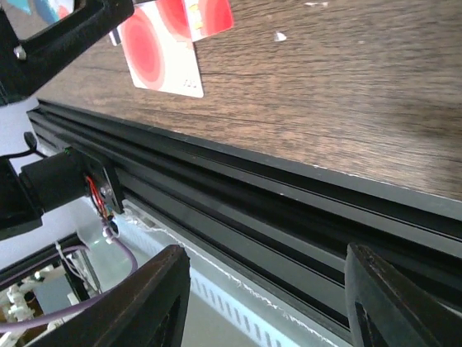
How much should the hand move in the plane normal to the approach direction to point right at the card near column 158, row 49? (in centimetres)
It's 7 centimetres left and 4 centimetres up.
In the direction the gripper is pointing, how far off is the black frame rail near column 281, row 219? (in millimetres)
76 millimetres.
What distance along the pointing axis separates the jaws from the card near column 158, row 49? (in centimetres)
13 centimetres.
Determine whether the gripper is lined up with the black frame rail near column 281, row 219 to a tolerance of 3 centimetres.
No.
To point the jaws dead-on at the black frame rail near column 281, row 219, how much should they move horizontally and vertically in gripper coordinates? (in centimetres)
Right by 1 centimetre, down by 4 centimetres.
